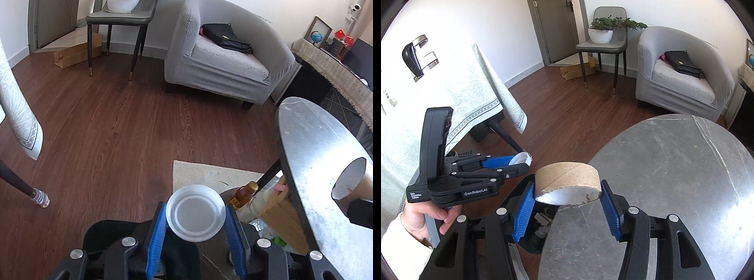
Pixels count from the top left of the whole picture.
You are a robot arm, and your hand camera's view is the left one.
Depth-wise, the wicker basket at (x=276, y=213) or the beige rug at (x=196, y=173): which comes first? -> The wicker basket
How wide does the white plastic lid at (x=194, y=212) measure? -> 4.0 cm
Hey, which is nearer the camera, the white plastic lid at (x=194, y=212) or the grey armchair at (x=226, y=57)? -> The white plastic lid
